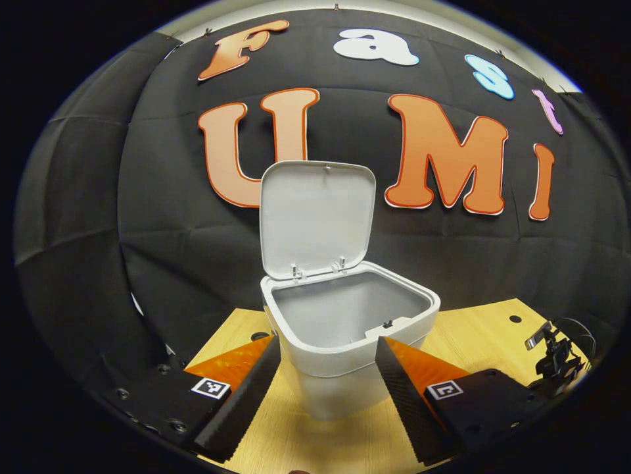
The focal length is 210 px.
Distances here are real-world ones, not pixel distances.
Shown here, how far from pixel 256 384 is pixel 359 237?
37.5 cm

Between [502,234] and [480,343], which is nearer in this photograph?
[480,343]

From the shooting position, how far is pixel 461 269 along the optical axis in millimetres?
555

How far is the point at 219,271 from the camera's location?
25.35 inches

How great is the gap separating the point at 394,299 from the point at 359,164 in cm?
34.8

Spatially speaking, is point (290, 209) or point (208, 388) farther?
point (290, 209)

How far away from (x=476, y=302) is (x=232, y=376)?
2.848ft

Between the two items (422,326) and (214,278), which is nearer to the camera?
(422,326)

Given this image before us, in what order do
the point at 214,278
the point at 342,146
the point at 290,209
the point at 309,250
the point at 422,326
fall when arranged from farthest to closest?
the point at 214,278 → the point at 342,146 → the point at 309,250 → the point at 290,209 → the point at 422,326

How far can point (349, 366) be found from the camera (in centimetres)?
19.2

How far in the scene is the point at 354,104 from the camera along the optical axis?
41.1cm

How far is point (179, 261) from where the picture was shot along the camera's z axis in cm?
59.9

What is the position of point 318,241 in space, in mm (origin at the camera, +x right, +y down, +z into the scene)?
(5, 9, 392)

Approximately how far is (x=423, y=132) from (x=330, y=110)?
0.763 feet

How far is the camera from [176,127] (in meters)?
0.466

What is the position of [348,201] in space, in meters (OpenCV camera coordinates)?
(0.061, -0.076, 0.386)

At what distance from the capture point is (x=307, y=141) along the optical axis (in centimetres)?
45.9

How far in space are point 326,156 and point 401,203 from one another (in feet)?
0.730

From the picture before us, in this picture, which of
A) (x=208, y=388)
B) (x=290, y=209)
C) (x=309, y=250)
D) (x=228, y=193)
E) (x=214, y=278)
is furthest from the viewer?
(x=214, y=278)

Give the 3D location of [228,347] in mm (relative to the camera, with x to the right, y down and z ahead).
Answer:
(-278, 386, 534)

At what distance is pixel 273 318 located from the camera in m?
0.252

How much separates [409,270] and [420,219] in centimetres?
17.9

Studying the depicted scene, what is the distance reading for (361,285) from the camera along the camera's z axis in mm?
450
